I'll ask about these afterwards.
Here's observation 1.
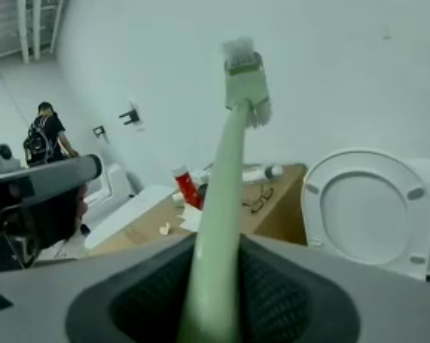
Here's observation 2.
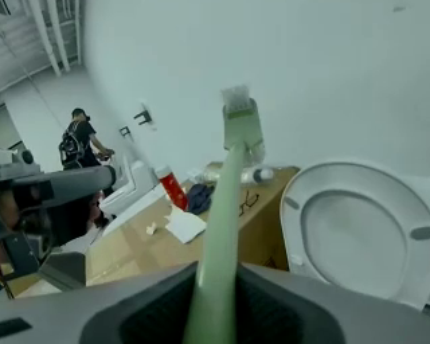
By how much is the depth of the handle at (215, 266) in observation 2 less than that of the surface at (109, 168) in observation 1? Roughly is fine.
2.08 m
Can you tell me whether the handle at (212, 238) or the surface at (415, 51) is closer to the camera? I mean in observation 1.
the handle at (212, 238)
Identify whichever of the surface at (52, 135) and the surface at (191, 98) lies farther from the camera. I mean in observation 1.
the surface at (52, 135)
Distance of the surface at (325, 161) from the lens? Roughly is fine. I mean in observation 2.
0.33 m
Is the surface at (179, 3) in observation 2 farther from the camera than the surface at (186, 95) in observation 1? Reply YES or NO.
NO
